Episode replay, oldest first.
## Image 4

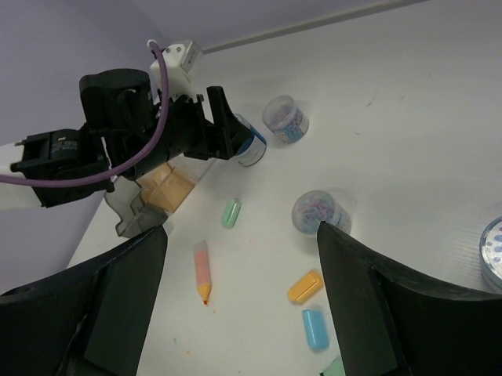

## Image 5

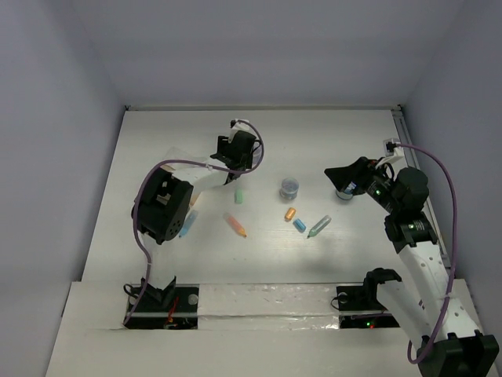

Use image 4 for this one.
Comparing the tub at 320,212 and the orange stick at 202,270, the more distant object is the orange stick.
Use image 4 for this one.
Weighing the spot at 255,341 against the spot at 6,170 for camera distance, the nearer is the spot at 6,170.
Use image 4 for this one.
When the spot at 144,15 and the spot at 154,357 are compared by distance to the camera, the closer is the spot at 154,357.
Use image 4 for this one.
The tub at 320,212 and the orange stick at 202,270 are 0.22 m apart.
